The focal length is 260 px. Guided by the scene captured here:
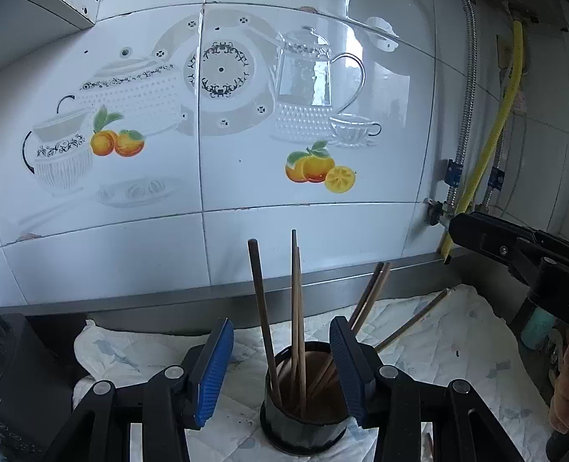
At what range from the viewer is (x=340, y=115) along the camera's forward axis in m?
0.284

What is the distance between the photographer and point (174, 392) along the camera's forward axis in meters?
0.063

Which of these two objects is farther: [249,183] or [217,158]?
[249,183]

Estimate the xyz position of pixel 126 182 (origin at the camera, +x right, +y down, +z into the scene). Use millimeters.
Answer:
(-172, -58, 240)

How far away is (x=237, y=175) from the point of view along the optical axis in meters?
0.280

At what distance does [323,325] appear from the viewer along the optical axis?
380 millimetres

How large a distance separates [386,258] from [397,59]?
321mm

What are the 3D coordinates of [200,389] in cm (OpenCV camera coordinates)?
(-2.6, 4.9, 6.6)

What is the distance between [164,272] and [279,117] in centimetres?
23.4

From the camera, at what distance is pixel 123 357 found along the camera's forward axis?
28.5 cm

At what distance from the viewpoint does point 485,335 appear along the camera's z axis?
0.364 meters

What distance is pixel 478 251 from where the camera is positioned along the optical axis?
10.9 cm

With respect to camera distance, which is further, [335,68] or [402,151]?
[402,151]

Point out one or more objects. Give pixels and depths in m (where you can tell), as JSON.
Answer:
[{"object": "cup", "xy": [305, 420]}, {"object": "white quilted cloth", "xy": [467, 341], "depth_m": 0.363}]

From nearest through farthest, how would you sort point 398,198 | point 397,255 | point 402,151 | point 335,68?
point 335,68, point 402,151, point 398,198, point 397,255

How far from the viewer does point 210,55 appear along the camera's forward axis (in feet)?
0.693

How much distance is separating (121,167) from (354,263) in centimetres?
35.3

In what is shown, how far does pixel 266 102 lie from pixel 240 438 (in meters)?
0.389
